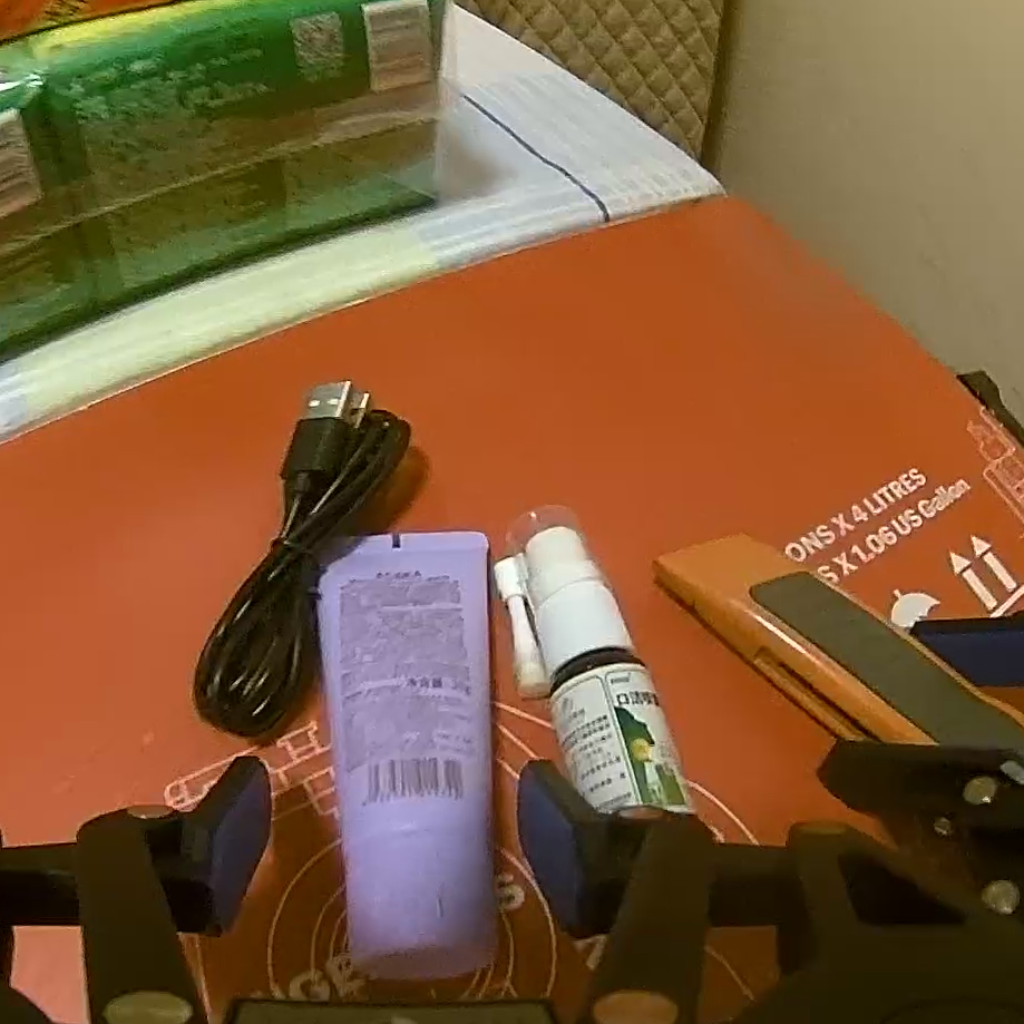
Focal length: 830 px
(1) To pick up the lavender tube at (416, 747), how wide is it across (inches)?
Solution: 1.3 inches.
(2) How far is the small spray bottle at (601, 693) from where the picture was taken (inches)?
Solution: 6.7 inches.
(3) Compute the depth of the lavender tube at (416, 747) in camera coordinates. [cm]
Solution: 16.4 centimetres.
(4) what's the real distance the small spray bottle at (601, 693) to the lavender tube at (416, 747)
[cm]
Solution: 4.1 centimetres.
